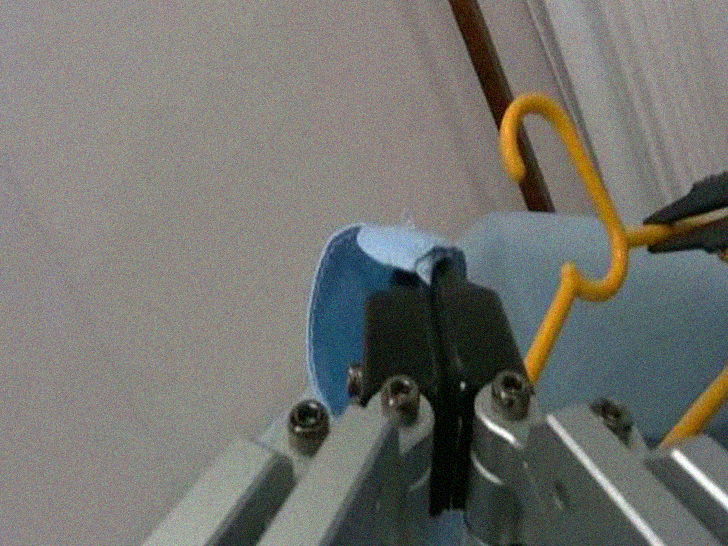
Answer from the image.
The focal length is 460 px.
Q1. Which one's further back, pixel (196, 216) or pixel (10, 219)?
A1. Pixel (196, 216)

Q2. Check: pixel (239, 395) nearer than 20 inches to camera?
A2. No

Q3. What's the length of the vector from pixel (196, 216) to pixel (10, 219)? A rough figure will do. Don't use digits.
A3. Eight inches

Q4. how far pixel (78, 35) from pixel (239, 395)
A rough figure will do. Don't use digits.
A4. Sixteen inches

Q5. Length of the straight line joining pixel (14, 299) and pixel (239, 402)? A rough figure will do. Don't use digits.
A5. Eleven inches

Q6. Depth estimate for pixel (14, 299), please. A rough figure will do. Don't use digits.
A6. Twenty-one inches

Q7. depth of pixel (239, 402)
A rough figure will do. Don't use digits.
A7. Twenty-six inches

